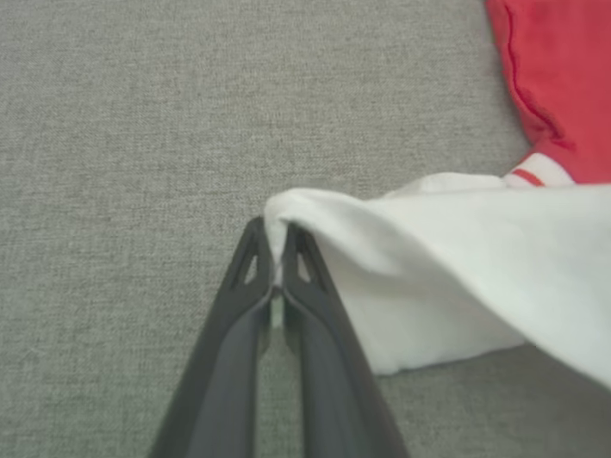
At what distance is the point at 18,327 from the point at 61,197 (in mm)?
46

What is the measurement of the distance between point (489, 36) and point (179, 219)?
15.3 centimetres

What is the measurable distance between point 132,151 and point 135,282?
0.052 metres

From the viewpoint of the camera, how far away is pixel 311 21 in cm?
18.6

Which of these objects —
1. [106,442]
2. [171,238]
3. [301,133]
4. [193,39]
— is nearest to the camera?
[106,442]

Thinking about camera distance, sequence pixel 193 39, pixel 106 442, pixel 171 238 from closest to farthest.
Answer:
pixel 106 442 < pixel 171 238 < pixel 193 39

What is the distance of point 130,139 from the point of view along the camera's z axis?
15.2 cm

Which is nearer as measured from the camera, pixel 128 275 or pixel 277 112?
pixel 128 275

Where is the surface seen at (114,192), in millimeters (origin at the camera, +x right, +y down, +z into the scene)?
(-67, -13, 141)

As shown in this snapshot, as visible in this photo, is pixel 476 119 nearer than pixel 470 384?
No

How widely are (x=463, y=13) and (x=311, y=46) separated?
7.3 cm

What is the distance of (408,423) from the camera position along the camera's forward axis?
0.119 metres

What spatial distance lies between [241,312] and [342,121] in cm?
10.4

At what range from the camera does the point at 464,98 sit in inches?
6.58

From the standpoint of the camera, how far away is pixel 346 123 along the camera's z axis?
6.25 inches

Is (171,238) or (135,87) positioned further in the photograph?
(135,87)

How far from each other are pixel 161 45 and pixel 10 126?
72 mm

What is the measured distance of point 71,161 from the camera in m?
0.146

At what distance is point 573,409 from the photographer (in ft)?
0.402

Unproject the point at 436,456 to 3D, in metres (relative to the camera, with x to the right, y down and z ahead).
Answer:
(0.034, 0.059, 0.116)

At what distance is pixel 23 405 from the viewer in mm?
112

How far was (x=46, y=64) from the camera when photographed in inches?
6.66

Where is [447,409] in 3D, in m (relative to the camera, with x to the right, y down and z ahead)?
(0.038, 0.049, 0.121)
